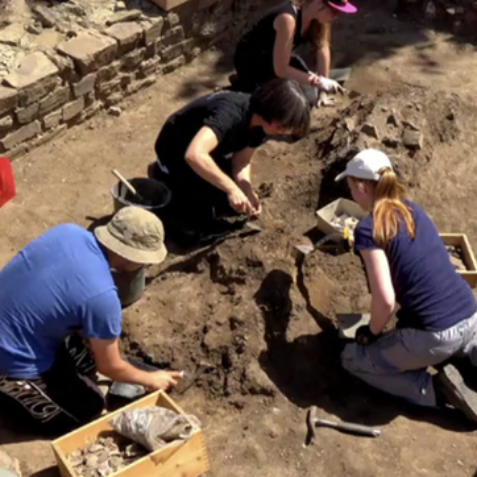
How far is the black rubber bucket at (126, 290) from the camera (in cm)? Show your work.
Edge pixels: (128, 271), (128, 307)
Real span ~ 23.5 cm
Apparent span = 307 - 271 = 36 px
Focal length ~ 770 px
Distance = focal length * real span / apparent span = 770 * 23.5 / 36 = 502.6 cm
